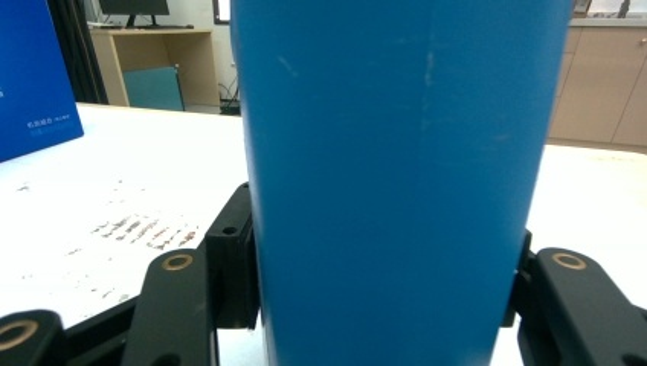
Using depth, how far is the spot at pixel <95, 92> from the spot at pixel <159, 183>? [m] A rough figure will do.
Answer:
1.20 m
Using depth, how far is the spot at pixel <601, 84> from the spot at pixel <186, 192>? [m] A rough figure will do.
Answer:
2.60 m
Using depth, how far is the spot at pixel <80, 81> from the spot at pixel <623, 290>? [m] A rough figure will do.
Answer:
1.52 m
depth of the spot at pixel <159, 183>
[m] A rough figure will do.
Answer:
0.29 m
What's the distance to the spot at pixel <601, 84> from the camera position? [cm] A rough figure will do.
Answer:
202 cm
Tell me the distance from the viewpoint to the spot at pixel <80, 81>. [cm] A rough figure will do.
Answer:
119 cm
